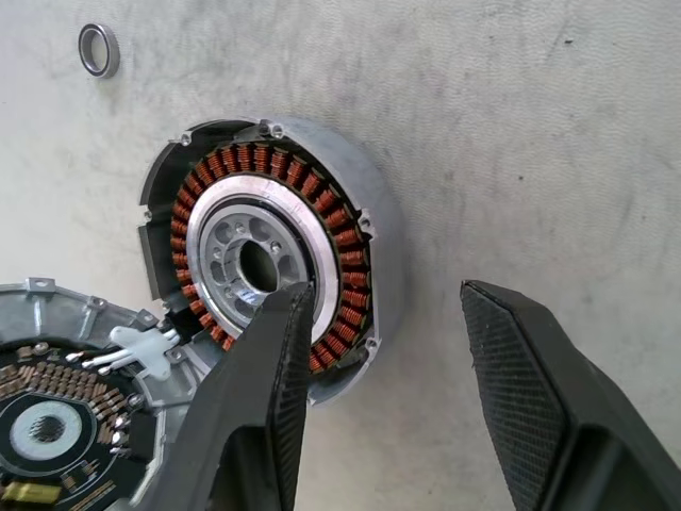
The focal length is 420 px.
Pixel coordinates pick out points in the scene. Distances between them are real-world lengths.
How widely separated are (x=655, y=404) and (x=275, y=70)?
151 mm

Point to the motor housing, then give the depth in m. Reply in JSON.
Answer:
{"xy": [356, 213], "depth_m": 0.115}

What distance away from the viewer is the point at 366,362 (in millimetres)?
125

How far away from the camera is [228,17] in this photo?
141 millimetres

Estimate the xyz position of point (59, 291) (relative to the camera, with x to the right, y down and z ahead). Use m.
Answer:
(-0.085, 0.009, 0.124)

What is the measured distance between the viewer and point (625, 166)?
0.331ft

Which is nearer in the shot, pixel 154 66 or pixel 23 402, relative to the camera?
pixel 23 402

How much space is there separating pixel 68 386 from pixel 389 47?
13.0 centimetres

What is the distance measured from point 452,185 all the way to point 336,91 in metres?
0.05

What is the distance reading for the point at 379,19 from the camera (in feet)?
0.38

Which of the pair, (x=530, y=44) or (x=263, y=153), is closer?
(x=530, y=44)

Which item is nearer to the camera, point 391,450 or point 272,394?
point 272,394

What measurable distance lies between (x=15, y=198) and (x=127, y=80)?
132mm

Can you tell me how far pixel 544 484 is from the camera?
0.216 feet

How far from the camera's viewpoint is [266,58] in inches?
5.47

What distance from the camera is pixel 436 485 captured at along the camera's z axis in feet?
0.53

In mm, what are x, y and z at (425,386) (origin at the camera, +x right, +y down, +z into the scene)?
(29, 45, 148)

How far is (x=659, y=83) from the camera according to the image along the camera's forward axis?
0.09 metres
